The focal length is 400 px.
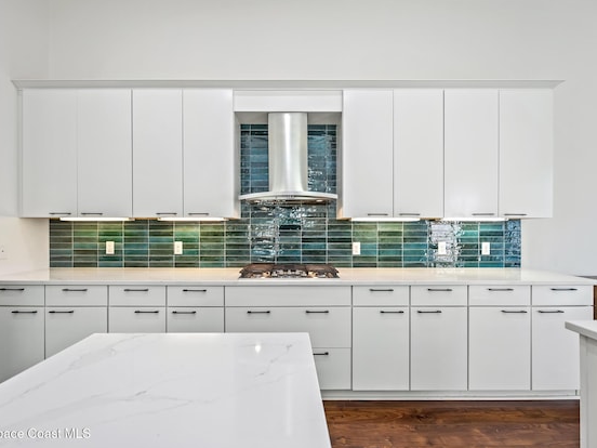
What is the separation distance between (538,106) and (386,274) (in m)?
1.75

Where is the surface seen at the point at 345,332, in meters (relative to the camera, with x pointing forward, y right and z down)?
(2.80, 0.33, 0.76)

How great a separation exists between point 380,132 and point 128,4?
251 centimetres

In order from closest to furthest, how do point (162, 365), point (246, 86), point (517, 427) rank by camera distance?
point (162, 365) < point (517, 427) < point (246, 86)

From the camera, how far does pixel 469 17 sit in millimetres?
3543

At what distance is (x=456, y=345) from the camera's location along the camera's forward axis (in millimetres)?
2823

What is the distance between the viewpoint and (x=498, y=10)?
11.6 ft

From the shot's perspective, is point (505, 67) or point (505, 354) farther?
point (505, 67)

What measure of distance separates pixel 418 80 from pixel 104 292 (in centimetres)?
278

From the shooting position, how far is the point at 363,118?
3105 mm

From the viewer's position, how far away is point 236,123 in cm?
334

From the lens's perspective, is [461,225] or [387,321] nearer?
[387,321]

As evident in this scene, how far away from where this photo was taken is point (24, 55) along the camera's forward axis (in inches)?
124

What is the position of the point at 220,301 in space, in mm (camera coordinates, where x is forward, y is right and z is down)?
(2780, -550, 542)

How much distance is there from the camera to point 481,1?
3543 millimetres

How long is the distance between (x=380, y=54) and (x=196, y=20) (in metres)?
1.66

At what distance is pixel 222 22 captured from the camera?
351cm

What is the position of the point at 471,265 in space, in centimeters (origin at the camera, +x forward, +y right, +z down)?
(350, 150, 36)

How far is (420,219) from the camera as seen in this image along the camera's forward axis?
3375 millimetres

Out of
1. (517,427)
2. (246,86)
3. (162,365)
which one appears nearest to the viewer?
(162,365)

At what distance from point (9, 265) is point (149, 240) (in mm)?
1029

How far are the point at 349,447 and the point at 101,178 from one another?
258cm
